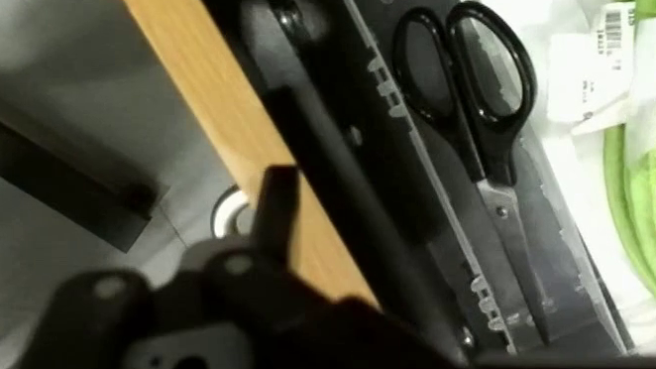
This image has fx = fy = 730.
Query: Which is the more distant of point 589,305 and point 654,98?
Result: point 589,305
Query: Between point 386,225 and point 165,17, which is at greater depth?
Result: point 386,225
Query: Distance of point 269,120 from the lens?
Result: 22 centimeters
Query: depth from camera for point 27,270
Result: 120 centimeters
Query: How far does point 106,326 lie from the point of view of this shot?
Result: 10 centimeters
